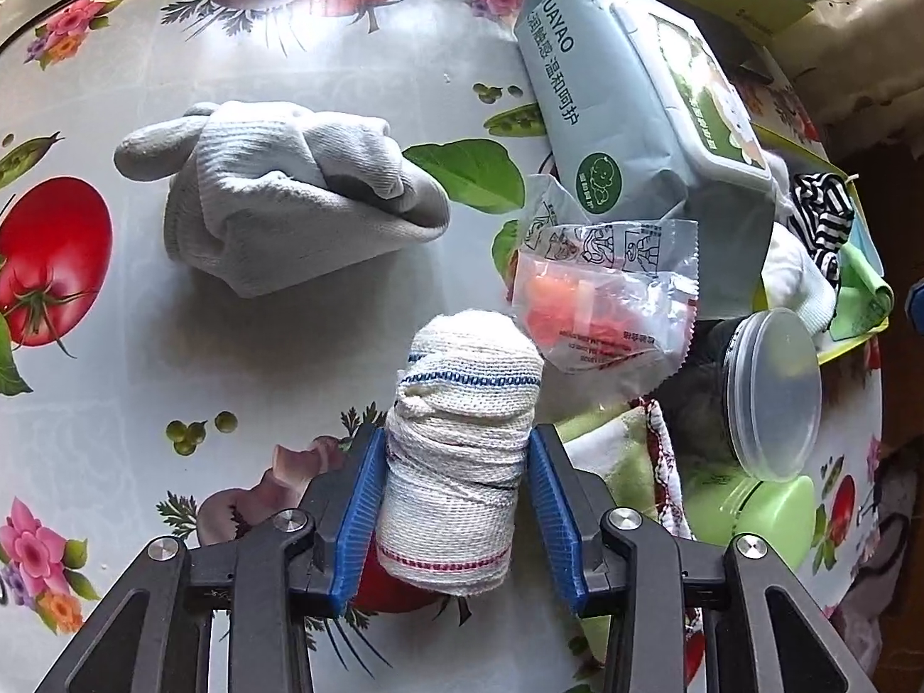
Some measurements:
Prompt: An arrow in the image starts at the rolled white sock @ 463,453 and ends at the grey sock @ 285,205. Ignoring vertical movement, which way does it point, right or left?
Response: Left

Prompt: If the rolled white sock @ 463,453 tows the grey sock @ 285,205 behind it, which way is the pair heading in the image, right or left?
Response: Right

